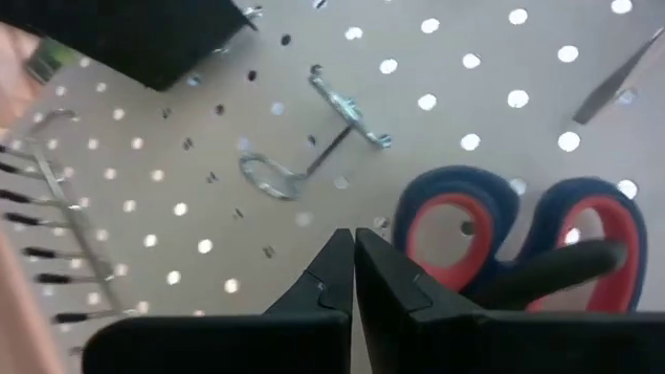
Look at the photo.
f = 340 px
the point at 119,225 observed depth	19.0 cm
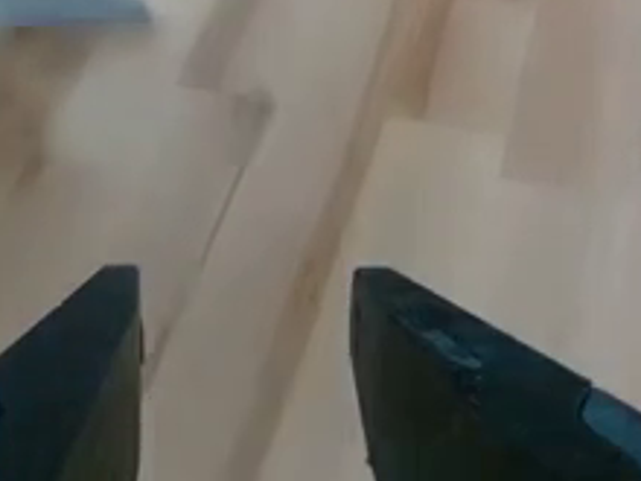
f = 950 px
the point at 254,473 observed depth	28.2 cm
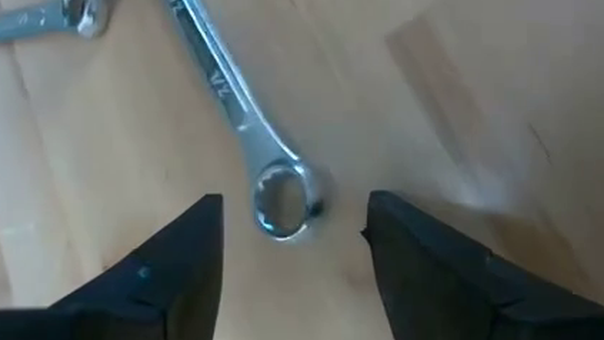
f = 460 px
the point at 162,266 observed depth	7.0 cm
